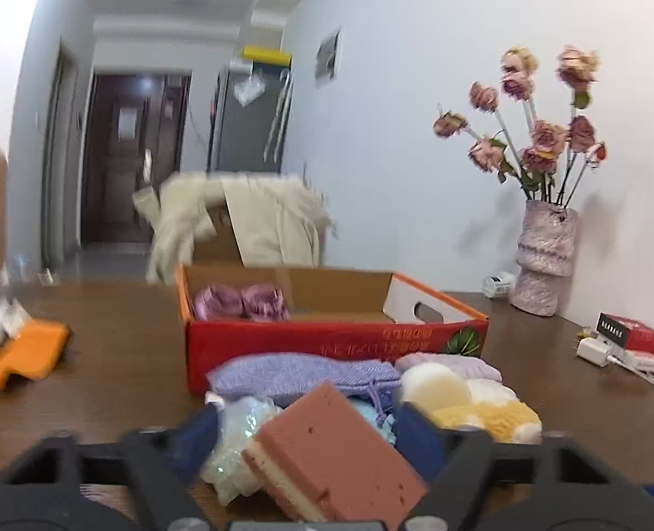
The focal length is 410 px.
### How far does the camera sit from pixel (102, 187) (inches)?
It's roughly 160.7 inches from the lens.

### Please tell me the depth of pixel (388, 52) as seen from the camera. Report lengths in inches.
Its depth is about 63.3 inches.

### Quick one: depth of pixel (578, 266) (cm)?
Looks like 79.1 centimeters.

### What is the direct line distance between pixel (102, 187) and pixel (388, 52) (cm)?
It comes to 373.7 centimeters.

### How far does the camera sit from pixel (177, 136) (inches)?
It's roughly 169.2 inches from the lens.

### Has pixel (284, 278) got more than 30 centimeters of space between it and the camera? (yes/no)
Yes.

